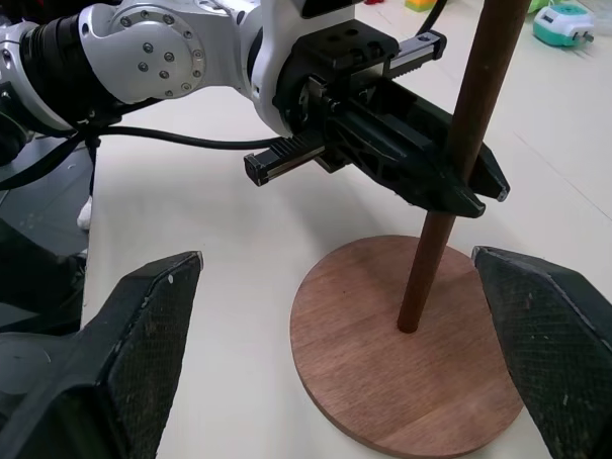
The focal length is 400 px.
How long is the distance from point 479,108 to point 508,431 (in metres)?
0.173

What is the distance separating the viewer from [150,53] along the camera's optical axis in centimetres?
21.1

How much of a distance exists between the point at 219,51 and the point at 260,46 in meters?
0.030

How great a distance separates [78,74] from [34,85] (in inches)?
1.13

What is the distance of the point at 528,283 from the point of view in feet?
0.263

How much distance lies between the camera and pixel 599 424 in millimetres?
62

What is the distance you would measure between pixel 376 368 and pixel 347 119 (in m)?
0.138

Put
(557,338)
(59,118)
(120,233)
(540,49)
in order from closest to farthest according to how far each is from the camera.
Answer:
(557,338) → (59,118) → (120,233) → (540,49)

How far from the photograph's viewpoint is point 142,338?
0.214 ft

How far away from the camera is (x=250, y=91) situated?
218mm

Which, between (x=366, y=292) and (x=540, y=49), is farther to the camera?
(x=540, y=49)

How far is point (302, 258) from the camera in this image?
0.928 feet

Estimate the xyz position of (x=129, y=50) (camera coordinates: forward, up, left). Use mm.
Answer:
(210, 97, 95)

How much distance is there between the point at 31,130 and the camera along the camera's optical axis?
251 mm

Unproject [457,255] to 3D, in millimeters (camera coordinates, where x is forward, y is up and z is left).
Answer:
(276, -18, -104)

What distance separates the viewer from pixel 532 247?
0.962 ft

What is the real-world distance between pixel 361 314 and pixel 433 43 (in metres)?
0.156

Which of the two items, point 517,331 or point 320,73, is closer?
point 517,331

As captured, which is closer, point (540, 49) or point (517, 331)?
point (517, 331)

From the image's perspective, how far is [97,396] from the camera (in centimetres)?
5.5

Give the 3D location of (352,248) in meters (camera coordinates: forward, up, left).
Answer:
(0.281, -0.013, -0.032)

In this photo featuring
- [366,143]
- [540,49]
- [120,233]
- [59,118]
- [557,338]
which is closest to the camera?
[557,338]

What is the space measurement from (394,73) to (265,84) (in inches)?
2.44
